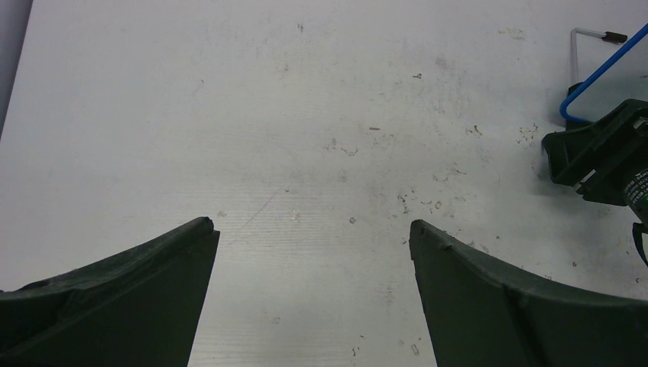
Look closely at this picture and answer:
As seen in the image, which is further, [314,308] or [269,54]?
[269,54]

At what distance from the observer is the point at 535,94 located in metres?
0.417

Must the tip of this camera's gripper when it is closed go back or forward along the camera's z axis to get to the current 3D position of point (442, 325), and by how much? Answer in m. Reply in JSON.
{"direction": "back", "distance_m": 0.042}

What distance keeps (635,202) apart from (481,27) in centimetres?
27.6

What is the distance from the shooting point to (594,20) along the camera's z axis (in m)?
0.455

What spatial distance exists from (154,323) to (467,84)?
42.3cm

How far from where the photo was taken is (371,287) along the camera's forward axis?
34.2cm

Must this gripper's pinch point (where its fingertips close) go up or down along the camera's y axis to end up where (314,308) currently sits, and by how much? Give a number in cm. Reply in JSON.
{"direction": "down", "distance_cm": 10.4}

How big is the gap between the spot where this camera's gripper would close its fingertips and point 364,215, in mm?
215

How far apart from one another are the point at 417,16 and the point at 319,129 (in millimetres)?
207

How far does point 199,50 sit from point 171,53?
3.1cm

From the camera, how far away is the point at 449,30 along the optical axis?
425 millimetres

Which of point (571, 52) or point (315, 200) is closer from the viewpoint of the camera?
point (315, 200)

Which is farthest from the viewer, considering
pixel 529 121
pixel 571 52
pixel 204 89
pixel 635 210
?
pixel 571 52

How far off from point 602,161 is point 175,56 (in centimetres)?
45.9

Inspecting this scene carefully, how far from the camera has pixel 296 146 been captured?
367 mm

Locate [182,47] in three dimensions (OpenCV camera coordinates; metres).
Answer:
(-0.162, -0.163, 0.380)

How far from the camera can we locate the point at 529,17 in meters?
0.444

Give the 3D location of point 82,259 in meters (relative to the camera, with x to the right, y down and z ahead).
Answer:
(-0.233, 0.070, 0.318)

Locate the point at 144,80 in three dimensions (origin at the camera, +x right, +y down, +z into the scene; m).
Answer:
(-0.198, -0.119, 0.366)

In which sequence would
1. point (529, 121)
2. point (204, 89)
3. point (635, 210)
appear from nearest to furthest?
point (635, 210), point (204, 89), point (529, 121)

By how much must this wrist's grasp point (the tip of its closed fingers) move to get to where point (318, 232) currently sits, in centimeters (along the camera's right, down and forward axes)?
(0.1, 3.0, 19.9)

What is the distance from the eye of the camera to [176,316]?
11.0 centimetres

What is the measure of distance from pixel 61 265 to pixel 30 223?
5.3 centimetres

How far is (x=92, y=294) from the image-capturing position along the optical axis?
7.1 centimetres

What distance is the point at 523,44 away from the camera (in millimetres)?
433

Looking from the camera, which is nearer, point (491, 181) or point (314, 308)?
point (314, 308)
